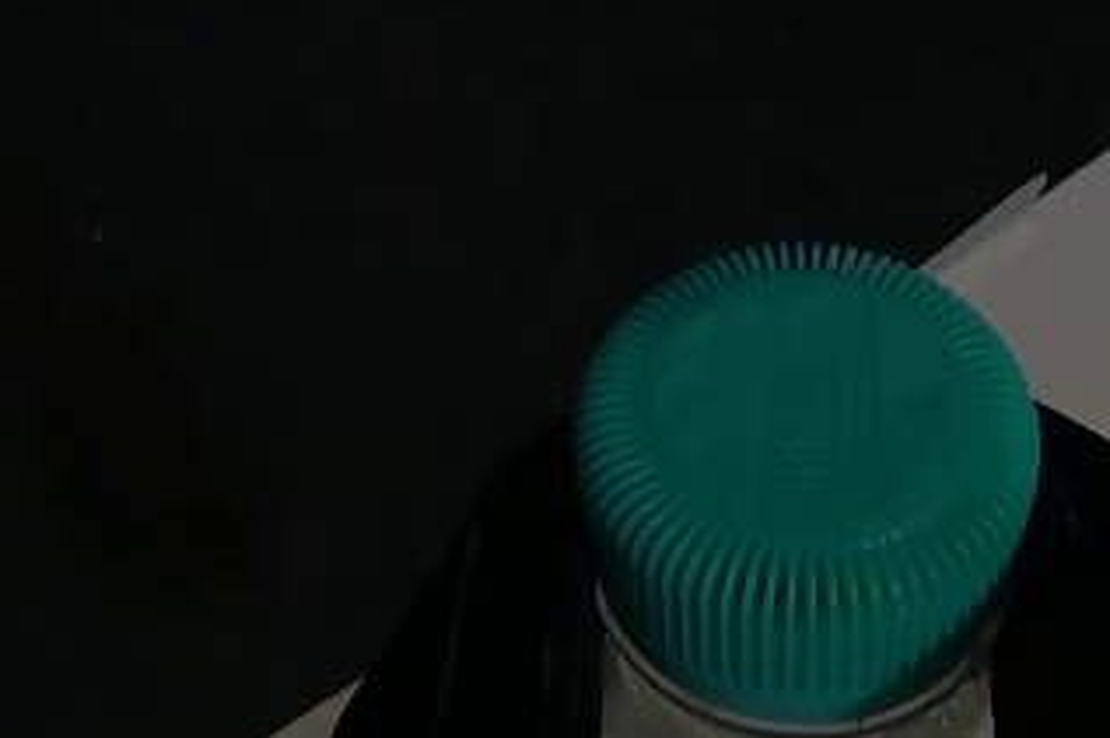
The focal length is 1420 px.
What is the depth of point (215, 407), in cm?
57.3
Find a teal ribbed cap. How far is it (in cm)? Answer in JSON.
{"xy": [807, 424], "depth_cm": 8.3}
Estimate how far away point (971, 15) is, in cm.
57.7
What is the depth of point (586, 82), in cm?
55.8
